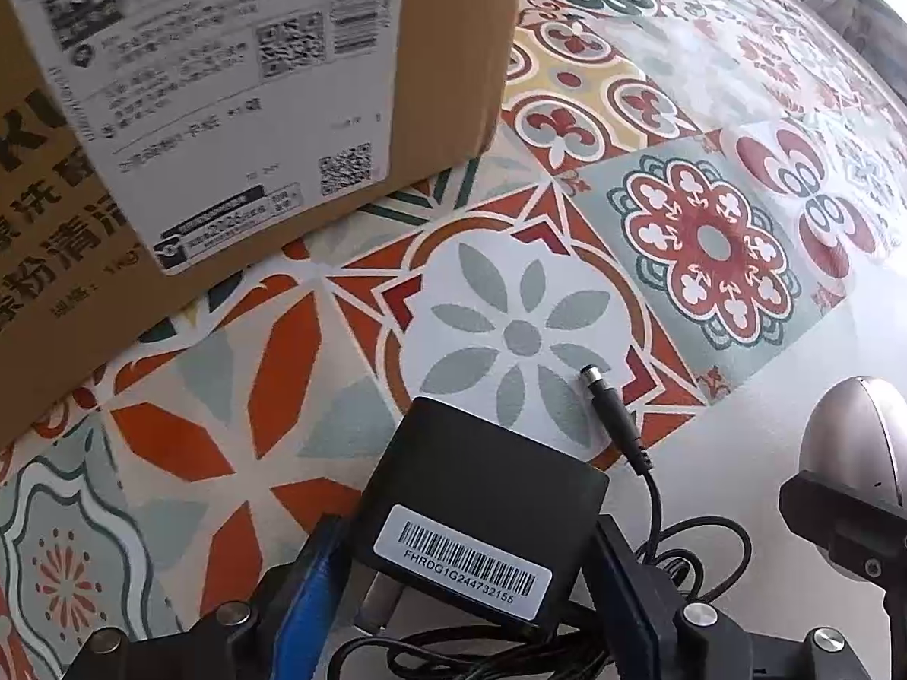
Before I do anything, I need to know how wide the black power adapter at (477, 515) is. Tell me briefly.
Approximately 5.0 cm.
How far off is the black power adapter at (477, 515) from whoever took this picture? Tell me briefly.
It's 9.9 cm away.
